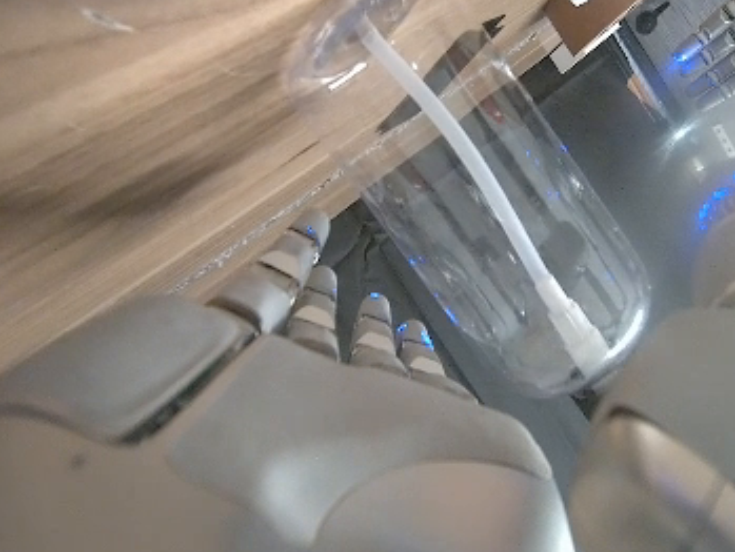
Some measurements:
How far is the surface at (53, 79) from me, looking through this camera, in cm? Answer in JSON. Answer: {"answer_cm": 10.0}
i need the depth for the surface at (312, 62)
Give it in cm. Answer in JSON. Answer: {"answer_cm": 15.4}
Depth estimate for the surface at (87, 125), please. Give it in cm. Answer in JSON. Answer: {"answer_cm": 12.0}
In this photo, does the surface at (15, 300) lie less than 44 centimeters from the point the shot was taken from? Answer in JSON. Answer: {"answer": true}
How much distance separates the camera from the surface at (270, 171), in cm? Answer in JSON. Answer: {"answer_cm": 25.6}
